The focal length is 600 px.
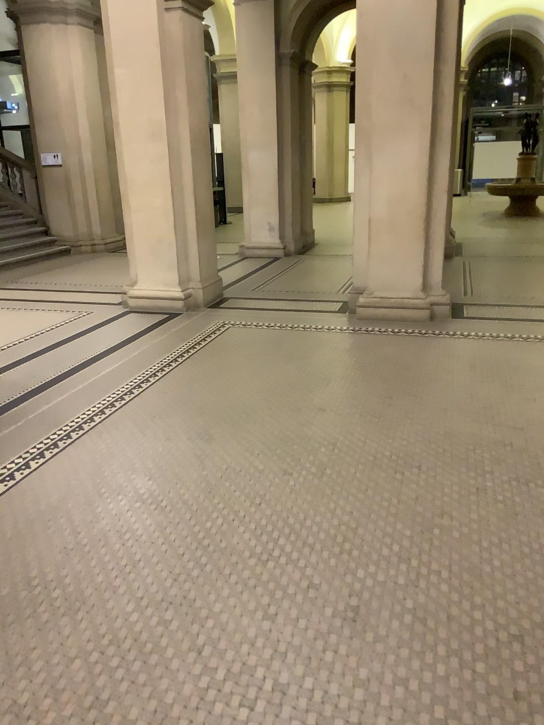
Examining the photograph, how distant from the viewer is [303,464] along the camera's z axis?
319 cm

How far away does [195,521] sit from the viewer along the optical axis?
2.71m

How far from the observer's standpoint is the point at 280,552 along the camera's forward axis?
2.48m

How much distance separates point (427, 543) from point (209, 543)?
92cm

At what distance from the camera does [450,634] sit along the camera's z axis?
6.66ft

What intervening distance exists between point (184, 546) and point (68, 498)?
749mm

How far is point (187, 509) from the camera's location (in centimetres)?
281

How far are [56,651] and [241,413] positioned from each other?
6.64 ft

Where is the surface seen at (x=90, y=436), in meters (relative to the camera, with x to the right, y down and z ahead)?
(-1.08, 0.49, 3.60)

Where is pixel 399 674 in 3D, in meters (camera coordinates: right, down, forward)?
(0.40, 1.00, 1.88)

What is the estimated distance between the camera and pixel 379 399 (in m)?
4.01

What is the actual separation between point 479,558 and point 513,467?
83 centimetres

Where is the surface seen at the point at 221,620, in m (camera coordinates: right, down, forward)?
(-0.18, 0.94, 2.12)

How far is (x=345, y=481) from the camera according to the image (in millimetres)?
3008

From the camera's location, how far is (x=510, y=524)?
2611mm

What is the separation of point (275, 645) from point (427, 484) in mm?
1265

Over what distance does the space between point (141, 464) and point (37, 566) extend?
0.89m

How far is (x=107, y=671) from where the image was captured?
1.91 m
